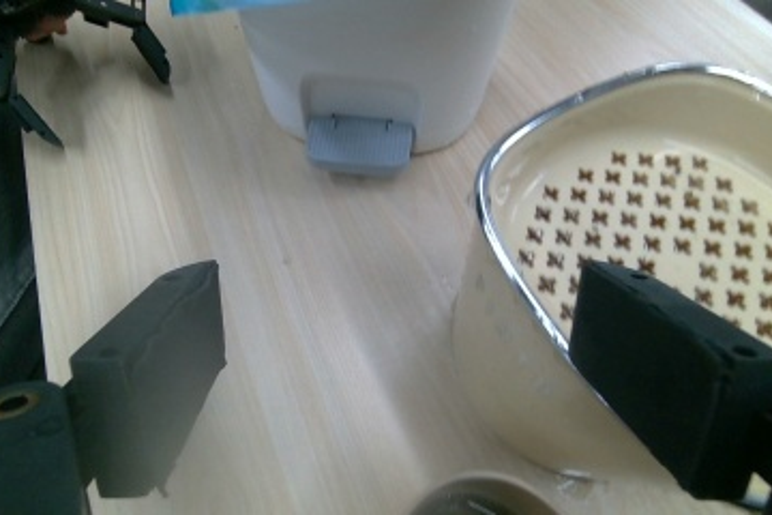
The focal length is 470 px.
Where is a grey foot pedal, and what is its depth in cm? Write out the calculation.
Pixel: (357, 144)
Edges: (306, 141), (411, 150)
Apparent span = sqrt((411 - 306)**2 + (150 - 141)**2) = 105 px
Physical span ~ 6.8 cm
Distance from the camera = focal length * physical span / apparent span = 470 * 6.8 / 105 = 30.4 cm
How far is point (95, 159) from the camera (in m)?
0.338
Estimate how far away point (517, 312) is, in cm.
15.4
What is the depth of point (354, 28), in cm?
23.6
